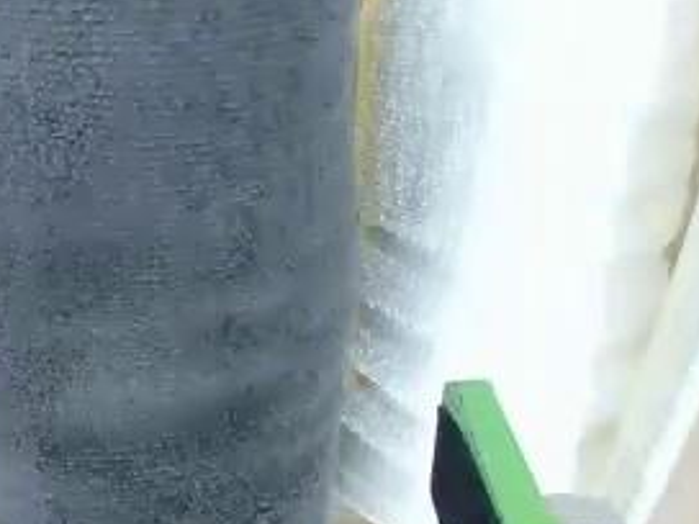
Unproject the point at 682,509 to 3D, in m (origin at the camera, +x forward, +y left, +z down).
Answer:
(0.330, -0.127, 0.094)

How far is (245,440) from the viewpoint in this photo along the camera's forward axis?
15.3cm

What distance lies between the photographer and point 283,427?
0.514ft

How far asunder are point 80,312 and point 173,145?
30 millimetres

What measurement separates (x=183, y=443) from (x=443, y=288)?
0.067 meters

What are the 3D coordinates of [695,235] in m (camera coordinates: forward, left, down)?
(0.166, -0.065, -0.004)

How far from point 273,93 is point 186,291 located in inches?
1.28

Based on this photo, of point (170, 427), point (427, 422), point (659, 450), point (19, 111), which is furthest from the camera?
point (427, 422)

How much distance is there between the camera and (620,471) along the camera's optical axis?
0.617ft

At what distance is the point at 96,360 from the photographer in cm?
14.1

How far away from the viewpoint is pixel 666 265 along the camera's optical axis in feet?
0.596

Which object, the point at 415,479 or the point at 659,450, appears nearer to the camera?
the point at 659,450

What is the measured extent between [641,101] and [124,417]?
10.9cm

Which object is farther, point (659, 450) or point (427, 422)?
point (427, 422)

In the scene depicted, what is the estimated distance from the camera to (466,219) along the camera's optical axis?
7.29 inches

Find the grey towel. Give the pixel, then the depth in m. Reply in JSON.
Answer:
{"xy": [137, 196], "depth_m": 0.132}

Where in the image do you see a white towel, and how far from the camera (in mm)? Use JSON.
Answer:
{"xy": [525, 119], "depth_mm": 175}

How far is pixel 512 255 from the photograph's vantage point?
0.183 m

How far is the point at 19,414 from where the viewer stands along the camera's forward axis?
0.145 meters
